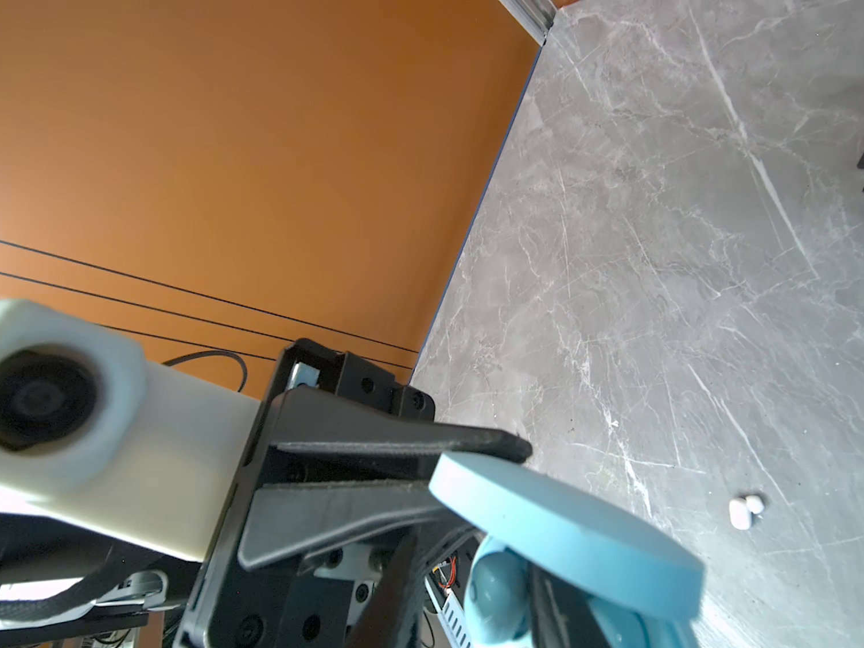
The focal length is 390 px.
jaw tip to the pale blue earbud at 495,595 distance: 0.4 inches
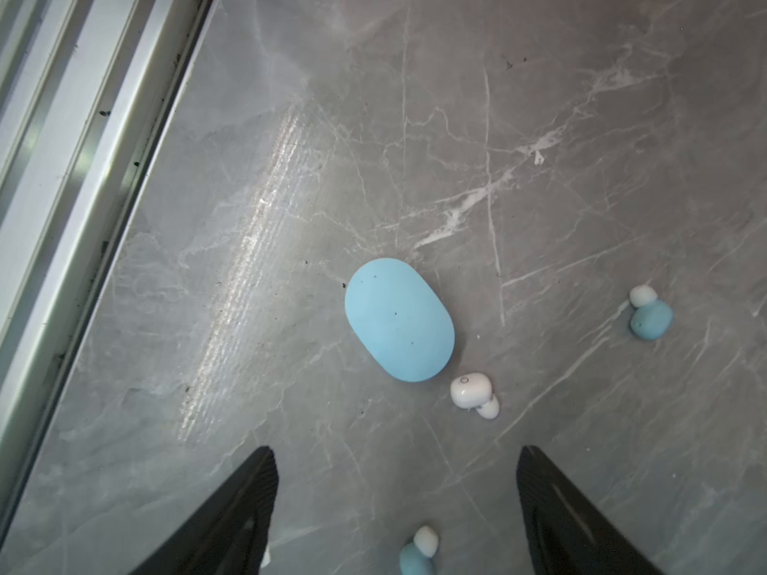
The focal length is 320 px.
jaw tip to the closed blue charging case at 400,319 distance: 2.5 inches
